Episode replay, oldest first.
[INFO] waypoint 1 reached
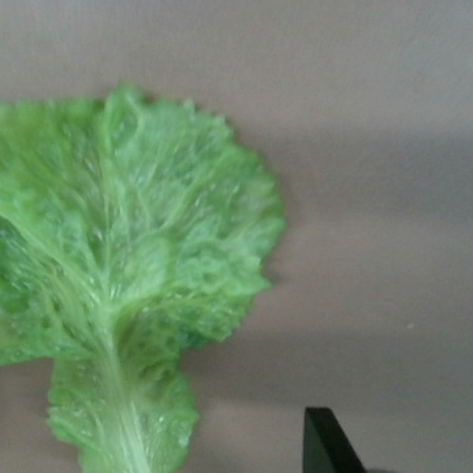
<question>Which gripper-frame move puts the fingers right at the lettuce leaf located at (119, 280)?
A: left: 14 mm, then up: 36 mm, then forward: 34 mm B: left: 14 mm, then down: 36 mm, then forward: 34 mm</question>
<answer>A</answer>
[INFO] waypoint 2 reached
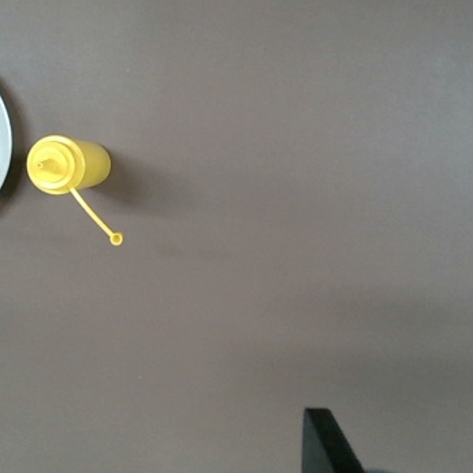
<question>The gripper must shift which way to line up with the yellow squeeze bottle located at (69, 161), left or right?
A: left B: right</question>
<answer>A</answer>
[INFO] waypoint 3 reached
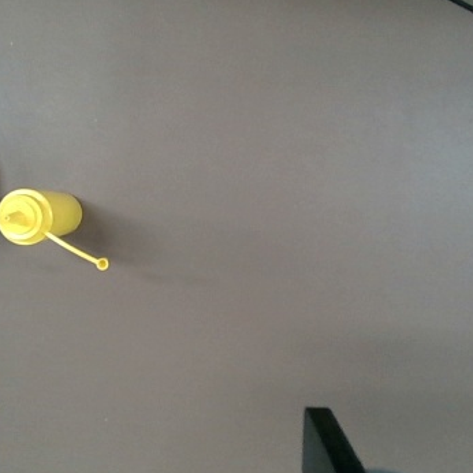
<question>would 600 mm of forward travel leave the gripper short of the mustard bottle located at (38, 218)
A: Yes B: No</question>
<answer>B</answer>
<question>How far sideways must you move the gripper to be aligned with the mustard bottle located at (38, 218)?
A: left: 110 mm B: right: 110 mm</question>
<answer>A</answer>
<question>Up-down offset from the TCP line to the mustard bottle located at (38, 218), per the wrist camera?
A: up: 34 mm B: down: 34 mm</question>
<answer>A</answer>
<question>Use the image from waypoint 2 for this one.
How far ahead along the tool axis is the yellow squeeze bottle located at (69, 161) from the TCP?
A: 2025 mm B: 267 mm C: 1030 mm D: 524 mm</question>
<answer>B</answer>
